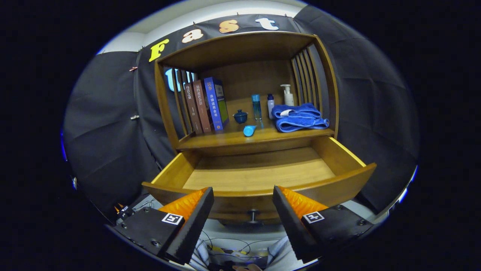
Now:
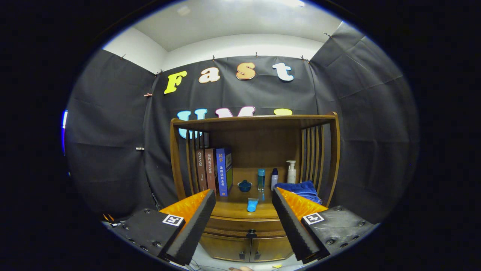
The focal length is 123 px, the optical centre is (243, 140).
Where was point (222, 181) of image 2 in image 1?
[214, 111]
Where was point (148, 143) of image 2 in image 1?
[142, 109]
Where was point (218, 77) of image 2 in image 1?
[201, 35]
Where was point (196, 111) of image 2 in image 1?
hidden
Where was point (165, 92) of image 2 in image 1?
[150, 60]
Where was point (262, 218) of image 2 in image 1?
[261, 140]
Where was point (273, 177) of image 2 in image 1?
[269, 102]
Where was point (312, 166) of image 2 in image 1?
[309, 88]
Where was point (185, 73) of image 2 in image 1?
[167, 40]
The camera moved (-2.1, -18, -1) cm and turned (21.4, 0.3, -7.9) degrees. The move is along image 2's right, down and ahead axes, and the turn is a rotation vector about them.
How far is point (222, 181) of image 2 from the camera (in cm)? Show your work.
Same point in image 1: (214, 111)
Lens distortion: too large to triangulate
Estimated depth ≈ 54.3 cm
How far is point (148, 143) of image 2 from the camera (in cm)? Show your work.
Same point in image 1: (142, 109)
Lens distortion: too large to triangulate
Estimated depth ≈ 101.3 cm
